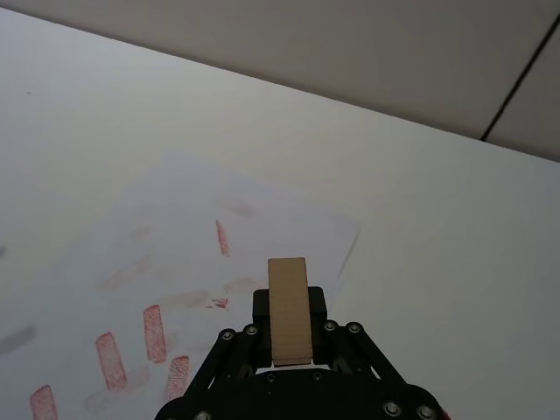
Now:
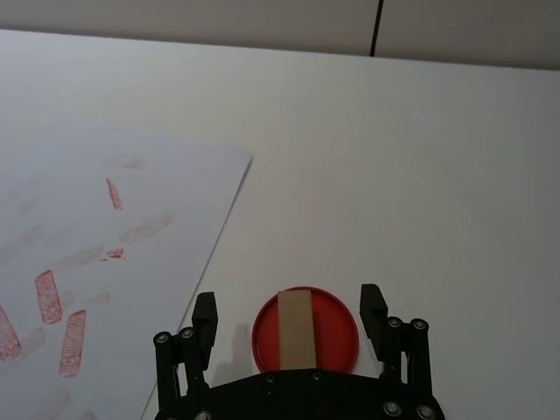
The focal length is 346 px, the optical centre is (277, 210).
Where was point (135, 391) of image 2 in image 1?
out of view
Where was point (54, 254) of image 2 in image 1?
[162, 289]
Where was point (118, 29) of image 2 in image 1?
[236, 64]
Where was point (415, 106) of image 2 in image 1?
[528, 205]
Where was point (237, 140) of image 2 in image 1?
[345, 206]
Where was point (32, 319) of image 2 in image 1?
[138, 354]
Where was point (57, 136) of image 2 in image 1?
[171, 164]
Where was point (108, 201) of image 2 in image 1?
[216, 245]
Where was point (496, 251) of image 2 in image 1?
out of view
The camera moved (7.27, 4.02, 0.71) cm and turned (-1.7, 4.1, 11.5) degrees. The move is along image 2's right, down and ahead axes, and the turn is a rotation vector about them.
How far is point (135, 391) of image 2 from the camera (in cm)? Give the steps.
Match in image 1: out of view, so can't triangulate
Depth by eye ≈ 20.6 cm
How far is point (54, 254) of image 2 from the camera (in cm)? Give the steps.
Match in image 1: (162, 289)
Lens distortion: small
Corrected for the turn = (162, 289) rotated by (1.7, -4.1, -11.5) degrees = (153, 304)
Shift in x = 153 - 54 = 99 px
Pixels from centre = 153 - 277 = -124 px
Depth = (focal length × move right - pixels from centre × move ahead) / shift = (346 × 7.27 - (-124) × 0.71) / 99 = (2515.42 - (-88.04)) / 99 = 2603.46 / 99 = 26.3 cm
